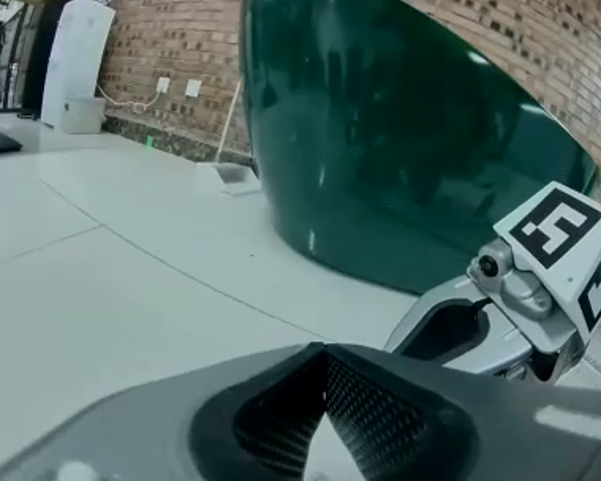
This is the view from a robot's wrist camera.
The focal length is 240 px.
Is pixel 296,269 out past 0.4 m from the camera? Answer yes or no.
Yes.

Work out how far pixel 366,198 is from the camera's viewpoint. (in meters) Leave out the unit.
0.481

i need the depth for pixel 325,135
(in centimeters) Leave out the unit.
44.3

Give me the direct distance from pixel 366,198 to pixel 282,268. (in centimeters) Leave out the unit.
24.7

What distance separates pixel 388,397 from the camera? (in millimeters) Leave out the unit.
63

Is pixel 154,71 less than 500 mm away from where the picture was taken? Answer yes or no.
No.

